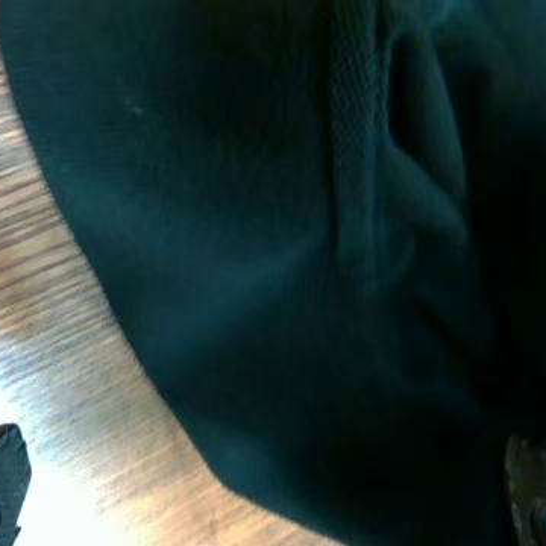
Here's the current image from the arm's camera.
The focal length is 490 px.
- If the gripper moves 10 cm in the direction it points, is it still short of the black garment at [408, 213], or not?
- no
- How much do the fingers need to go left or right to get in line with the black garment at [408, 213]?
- About 1.5 in to the right, I think.
